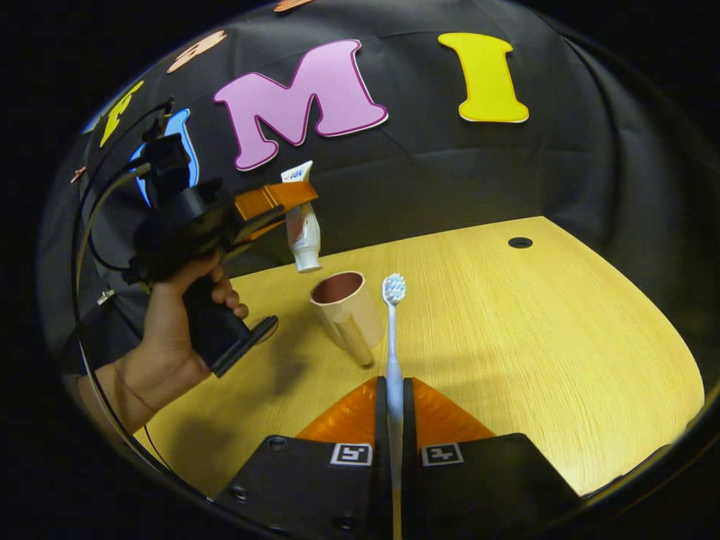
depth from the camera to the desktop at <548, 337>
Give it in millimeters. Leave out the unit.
207

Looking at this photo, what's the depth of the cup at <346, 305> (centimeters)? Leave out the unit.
27.3

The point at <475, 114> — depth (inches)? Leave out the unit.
13.8

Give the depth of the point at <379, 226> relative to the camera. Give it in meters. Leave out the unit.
0.570

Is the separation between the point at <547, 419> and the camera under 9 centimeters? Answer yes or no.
no

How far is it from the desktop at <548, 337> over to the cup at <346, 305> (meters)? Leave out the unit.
0.246

